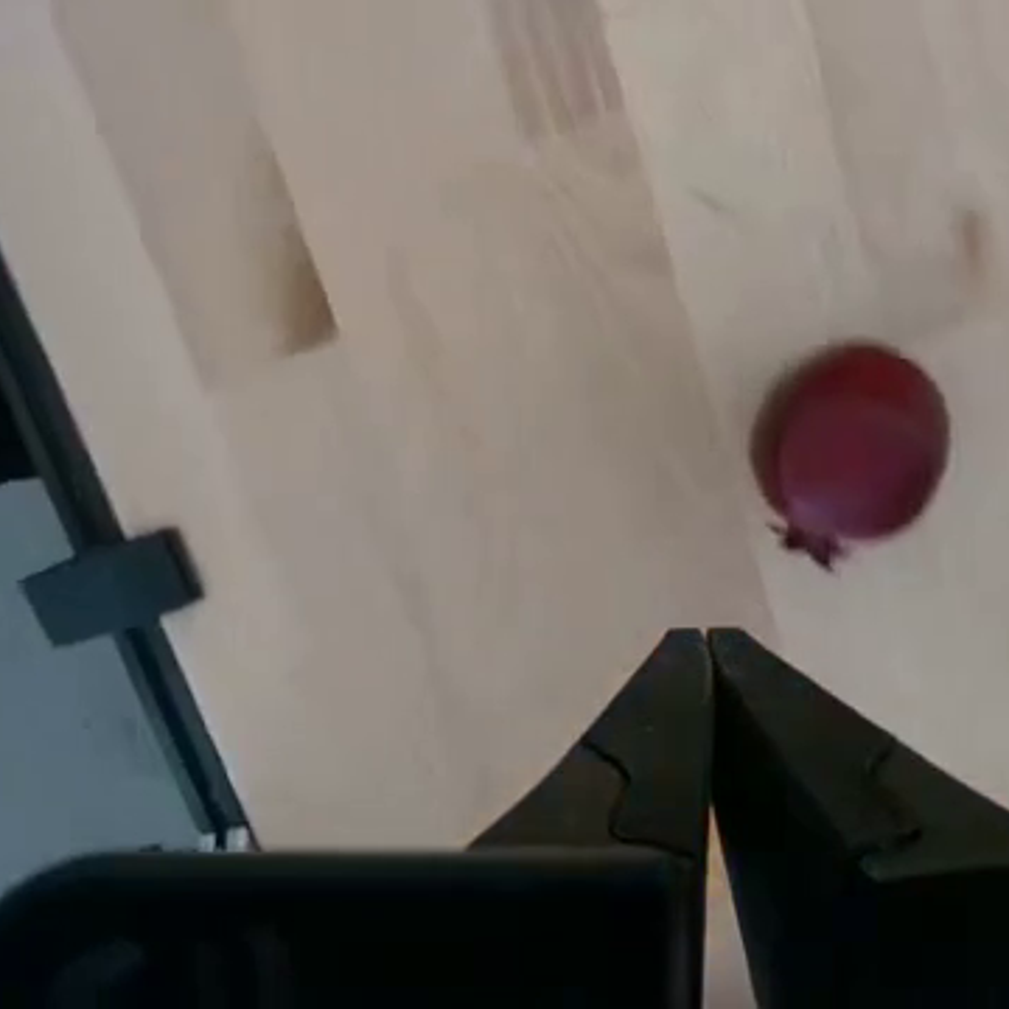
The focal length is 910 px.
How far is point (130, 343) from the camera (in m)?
0.27
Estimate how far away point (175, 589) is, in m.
0.28
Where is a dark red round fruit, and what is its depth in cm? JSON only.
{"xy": [853, 421], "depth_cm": 19.9}
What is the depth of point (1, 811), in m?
1.30
